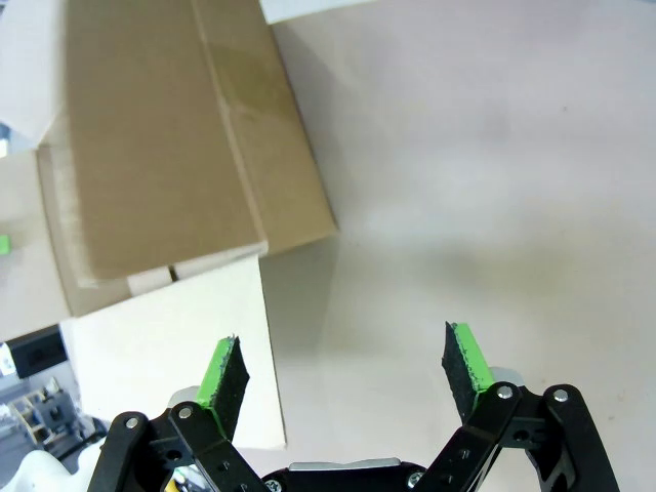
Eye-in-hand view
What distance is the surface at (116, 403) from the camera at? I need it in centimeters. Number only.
33.6
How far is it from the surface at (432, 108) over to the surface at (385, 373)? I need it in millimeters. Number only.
229
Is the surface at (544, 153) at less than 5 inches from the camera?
No
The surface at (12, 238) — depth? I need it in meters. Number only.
0.346
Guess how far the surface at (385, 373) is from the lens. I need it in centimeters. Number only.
32.6
